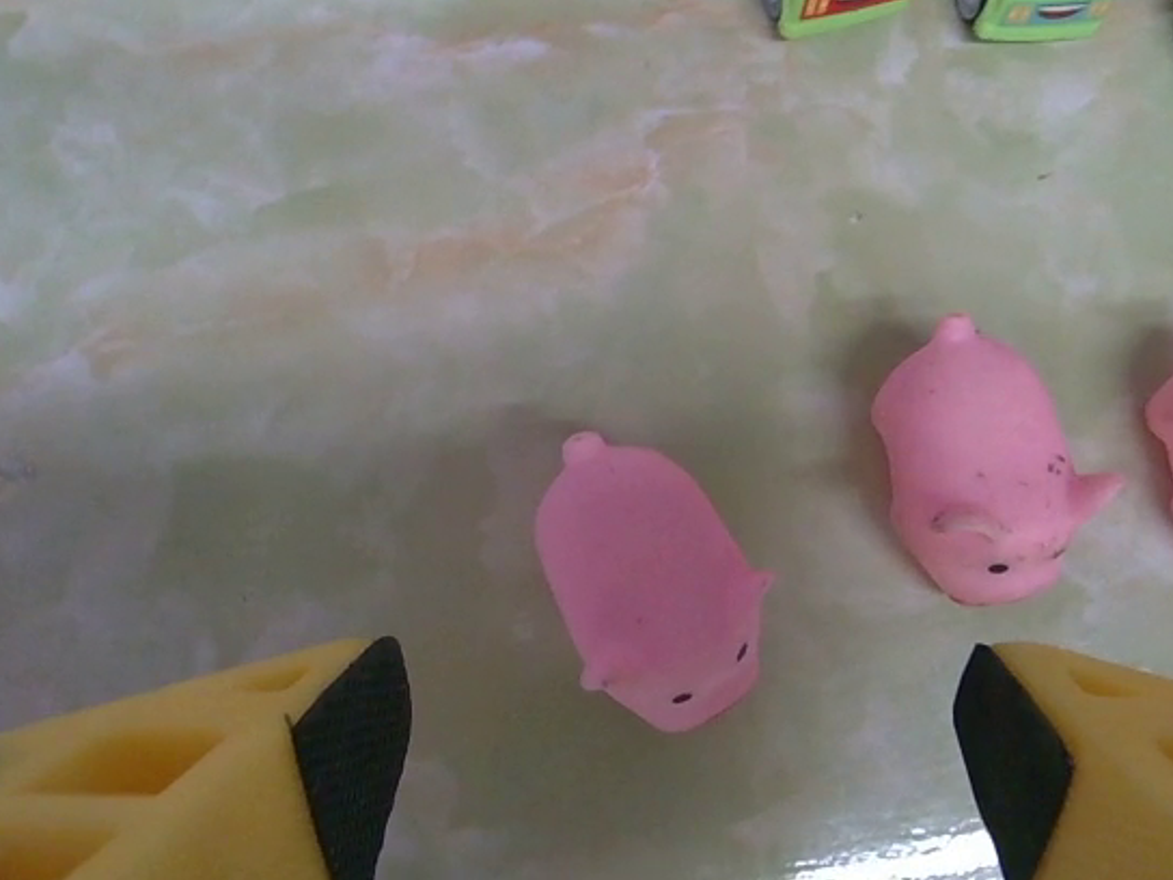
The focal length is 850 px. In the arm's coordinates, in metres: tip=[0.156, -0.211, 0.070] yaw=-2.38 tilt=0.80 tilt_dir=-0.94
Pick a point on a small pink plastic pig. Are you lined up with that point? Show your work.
Small pink plastic pig: at (656, 585)
Going straight down, the gripper lands at: (658, 627)
Gap right in the picture: about 0.000 m
Gap up in the picture: about 0.006 m
Picture right, in the arm's axes = (cos(yaw), sin(yaw)) = (cos(-2.38), sin(-2.38)) = (-0.724, -0.690)
Picture up, in the arm's axes = (-sin(yaw), cos(yaw)) = (0.690, -0.724)
Move = gap right * picture right + gap up * picture up = 0.000 * (-0.724, -0.690) + 0.006 * (0.690, -0.724) = (0.004, -0.004) m
New position = tip + move = (0.156, -0.211) + (0.004, -0.004) = (0.160, -0.215) m
Length of the move = sqrt(0.004^2 + (-0.004)^2) = 0.006 m
Lined up (within 0.02 m)? 0.006 < 0.02, so yes
